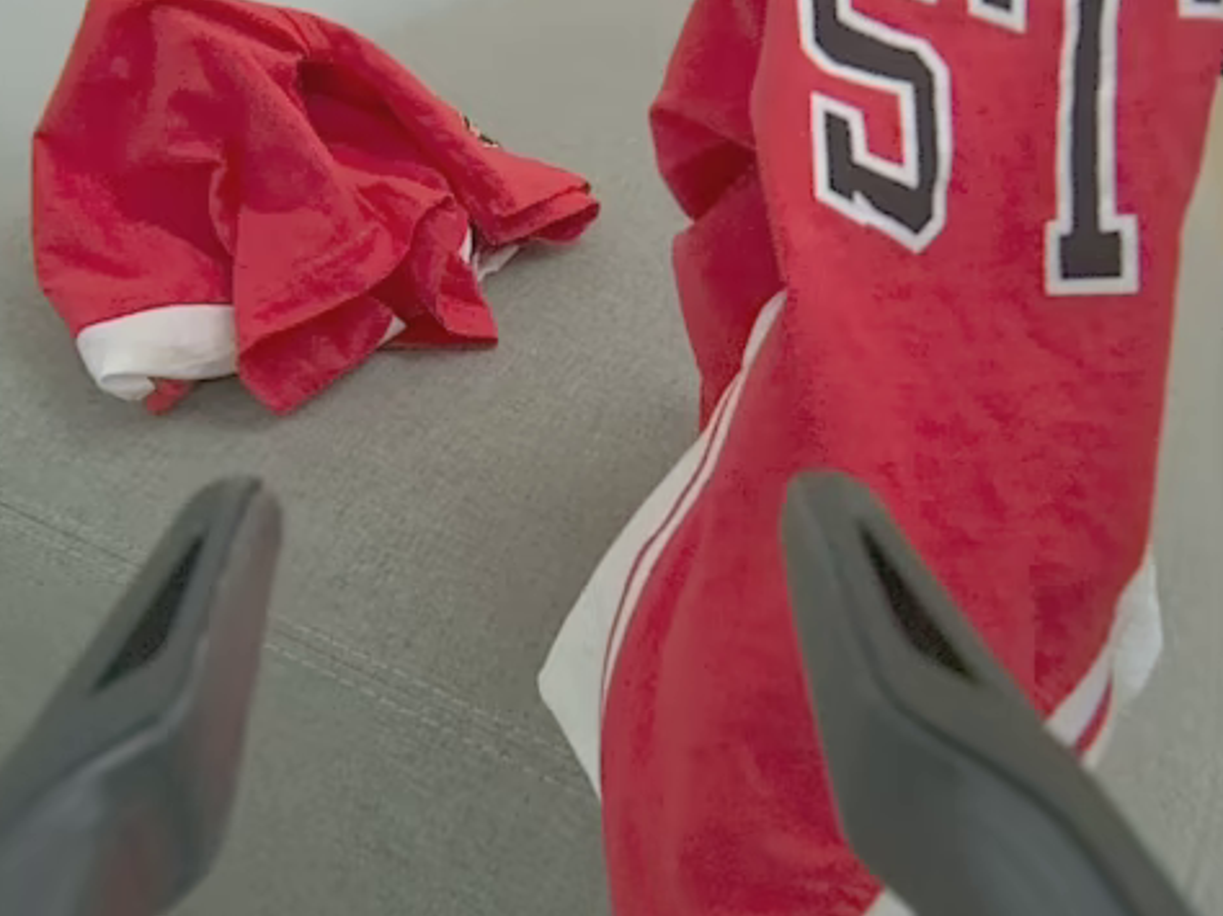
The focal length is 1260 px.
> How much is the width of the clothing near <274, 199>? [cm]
17 cm
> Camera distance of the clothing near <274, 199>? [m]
0.42 m
